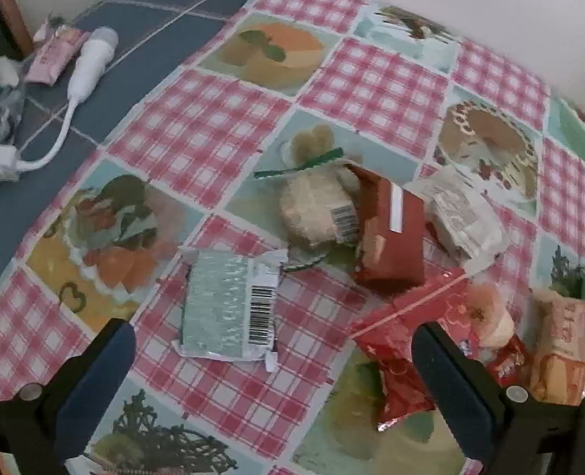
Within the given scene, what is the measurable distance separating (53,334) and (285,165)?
0.221 meters

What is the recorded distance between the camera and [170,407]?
18.0 centimetres

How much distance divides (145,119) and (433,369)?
0.295 meters

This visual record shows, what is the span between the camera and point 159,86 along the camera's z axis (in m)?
0.290

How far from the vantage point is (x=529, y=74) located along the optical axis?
0.976 ft

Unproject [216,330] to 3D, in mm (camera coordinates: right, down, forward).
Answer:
(-42, 52, 178)

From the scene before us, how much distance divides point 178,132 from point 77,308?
0.550 ft

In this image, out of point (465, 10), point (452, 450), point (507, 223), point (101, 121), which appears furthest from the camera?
point (465, 10)

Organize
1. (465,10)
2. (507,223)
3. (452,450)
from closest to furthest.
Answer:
(452,450)
(507,223)
(465,10)

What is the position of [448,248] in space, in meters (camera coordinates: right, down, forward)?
(0.112, 0.009, 0.221)

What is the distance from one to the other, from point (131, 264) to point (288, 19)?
0.314m

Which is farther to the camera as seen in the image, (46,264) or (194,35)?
(194,35)

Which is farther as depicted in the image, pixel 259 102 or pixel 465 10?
pixel 465 10

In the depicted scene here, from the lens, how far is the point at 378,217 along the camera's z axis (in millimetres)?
195

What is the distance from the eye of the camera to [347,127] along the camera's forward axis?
27.2cm

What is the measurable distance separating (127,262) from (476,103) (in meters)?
0.356

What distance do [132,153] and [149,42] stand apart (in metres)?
0.182

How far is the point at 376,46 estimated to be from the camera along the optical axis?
0.313 metres

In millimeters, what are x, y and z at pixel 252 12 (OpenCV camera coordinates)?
(-45, -273, 335)

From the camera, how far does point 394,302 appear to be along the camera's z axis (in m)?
0.168

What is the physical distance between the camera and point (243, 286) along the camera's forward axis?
0.609 feet

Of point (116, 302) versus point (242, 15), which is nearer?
point (116, 302)

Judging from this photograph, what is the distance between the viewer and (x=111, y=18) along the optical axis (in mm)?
361
